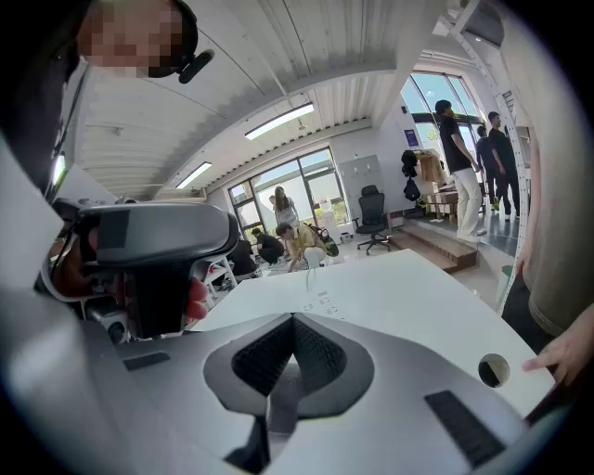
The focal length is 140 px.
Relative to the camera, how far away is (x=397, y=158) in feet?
8.56

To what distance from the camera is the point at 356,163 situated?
266.4 cm

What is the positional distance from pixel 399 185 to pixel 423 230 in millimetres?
1451

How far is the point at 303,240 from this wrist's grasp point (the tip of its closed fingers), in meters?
1.86

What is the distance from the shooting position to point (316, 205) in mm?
3841

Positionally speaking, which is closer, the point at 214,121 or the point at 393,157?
the point at 214,121

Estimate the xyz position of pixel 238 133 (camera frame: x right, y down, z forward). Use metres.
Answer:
(-1.059, -2.133, 2.194)

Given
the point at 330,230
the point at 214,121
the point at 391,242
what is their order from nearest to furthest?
1. the point at 214,121
2. the point at 391,242
3. the point at 330,230

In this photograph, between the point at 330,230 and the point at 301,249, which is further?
the point at 330,230

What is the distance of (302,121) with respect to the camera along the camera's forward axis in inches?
94.19

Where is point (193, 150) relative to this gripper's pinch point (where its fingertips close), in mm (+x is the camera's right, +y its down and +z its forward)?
(-1870, -1794, 1903)

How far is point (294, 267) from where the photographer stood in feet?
7.46

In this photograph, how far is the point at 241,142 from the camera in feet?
8.31

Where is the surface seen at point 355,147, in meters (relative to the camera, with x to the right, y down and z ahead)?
(1.514, -2.351, 2.893)

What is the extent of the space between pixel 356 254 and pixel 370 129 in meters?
3.10

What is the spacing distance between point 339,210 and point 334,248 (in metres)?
1.94

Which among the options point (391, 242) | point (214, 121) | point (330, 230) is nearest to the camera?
point (214, 121)

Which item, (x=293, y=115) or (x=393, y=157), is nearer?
(x=293, y=115)

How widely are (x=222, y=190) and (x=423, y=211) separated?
5551 millimetres

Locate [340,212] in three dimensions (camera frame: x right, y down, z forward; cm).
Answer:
(125.5, -84.2, 368.2)

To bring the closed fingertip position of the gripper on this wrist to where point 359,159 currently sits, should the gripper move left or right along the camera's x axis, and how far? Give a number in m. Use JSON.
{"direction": "right", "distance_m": 1.428}

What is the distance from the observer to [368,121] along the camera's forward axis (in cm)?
253.8

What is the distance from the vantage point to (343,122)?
106.93 inches

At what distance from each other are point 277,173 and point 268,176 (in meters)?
0.32

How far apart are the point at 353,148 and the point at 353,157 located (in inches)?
8.52

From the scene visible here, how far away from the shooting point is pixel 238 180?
3965 mm
